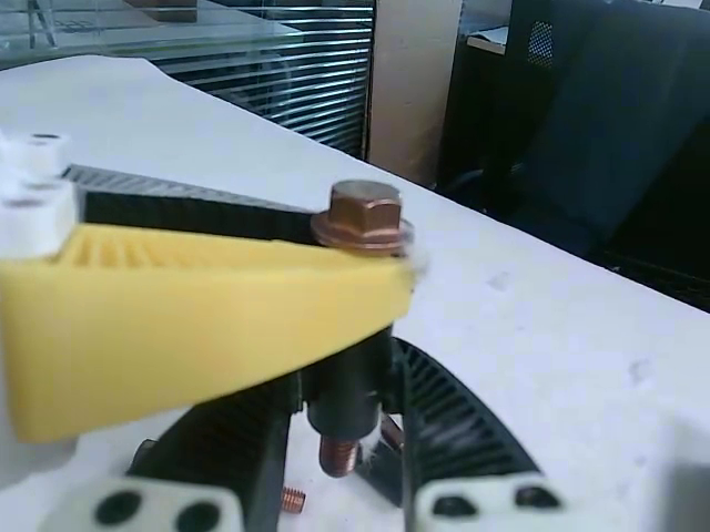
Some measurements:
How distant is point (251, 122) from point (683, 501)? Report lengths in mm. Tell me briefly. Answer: distance from point (683, 501) to point (251, 122) is roughly 499 mm
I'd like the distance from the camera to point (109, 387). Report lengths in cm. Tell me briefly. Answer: Point (109, 387) lies at roughly 6.5 cm from the camera.
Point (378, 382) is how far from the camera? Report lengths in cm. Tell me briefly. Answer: From the viewpoint of this photo, point (378, 382) is 11.7 cm away.
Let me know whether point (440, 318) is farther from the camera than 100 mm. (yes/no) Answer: Yes.
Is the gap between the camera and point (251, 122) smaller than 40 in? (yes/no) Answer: Yes.
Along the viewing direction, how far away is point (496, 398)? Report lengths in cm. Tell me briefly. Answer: Relative to the camera, point (496, 398) sits at a depth of 28.0 cm.
